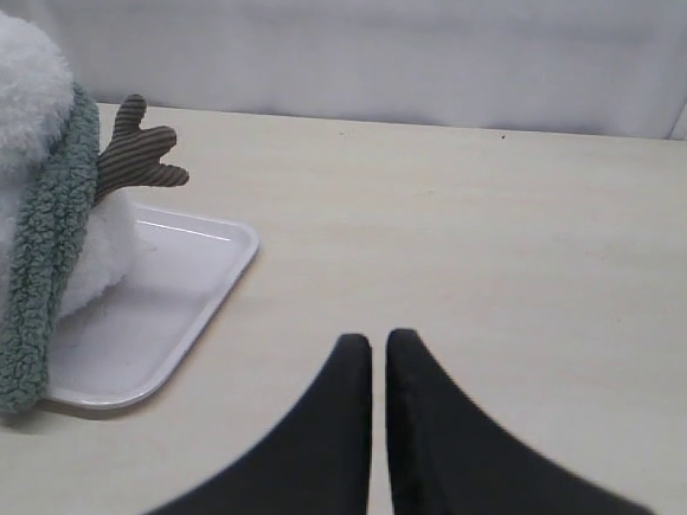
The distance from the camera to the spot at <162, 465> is 310 mm.
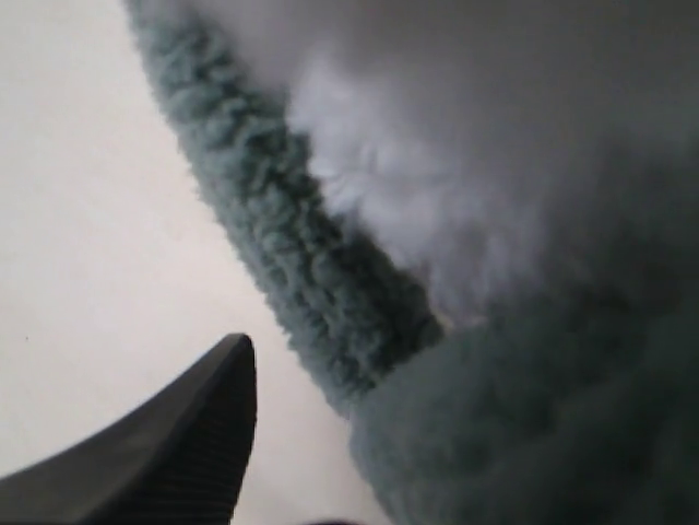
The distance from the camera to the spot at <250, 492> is 174 mm.
